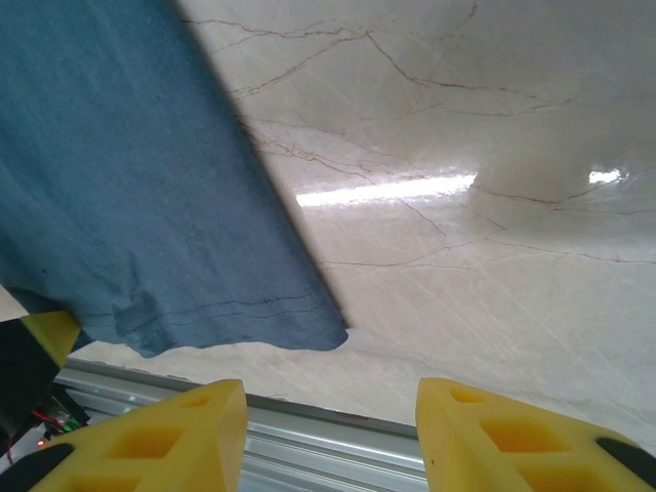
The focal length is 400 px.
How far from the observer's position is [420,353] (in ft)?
0.50

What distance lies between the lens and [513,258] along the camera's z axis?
0.12 meters

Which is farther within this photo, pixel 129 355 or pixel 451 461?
pixel 129 355

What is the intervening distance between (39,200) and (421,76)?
7.16 inches

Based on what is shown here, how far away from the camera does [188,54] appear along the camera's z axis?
114mm

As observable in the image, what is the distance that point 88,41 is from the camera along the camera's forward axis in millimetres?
125

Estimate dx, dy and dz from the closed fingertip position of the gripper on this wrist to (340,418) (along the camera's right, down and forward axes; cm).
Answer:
(0.8, 5.9, 12.8)

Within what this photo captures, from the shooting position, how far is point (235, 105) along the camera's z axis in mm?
120

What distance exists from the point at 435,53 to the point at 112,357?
27.5 cm

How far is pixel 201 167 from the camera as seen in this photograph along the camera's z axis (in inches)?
5.34

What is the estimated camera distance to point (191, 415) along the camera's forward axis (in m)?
0.07

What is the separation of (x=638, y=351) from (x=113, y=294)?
0.731 ft

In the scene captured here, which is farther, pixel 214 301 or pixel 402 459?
pixel 402 459

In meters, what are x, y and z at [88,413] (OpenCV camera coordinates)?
(-0.222, 0.158, 0.378)

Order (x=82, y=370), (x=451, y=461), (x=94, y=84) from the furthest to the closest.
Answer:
(x=82, y=370)
(x=94, y=84)
(x=451, y=461)

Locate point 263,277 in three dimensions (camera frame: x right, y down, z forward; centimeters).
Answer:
(-2.3, 1.1, 15.5)

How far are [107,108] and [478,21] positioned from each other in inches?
4.71

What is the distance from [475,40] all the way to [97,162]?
139 mm

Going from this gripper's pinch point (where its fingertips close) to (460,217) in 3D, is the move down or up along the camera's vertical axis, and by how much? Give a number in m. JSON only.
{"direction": "up", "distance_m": 0.043}

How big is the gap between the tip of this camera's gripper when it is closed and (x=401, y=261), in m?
0.05

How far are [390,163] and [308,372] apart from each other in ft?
0.38

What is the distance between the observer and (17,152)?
6.74 inches

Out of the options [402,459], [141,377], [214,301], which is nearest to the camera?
[214,301]

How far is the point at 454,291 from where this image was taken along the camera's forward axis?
13.0 centimetres

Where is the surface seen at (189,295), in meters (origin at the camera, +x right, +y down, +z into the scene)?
(-0.061, 0.022, 0.183)

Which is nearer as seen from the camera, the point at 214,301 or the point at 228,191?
the point at 228,191

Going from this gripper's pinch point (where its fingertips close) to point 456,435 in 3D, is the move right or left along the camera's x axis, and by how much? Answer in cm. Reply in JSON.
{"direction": "right", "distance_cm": 2.0}
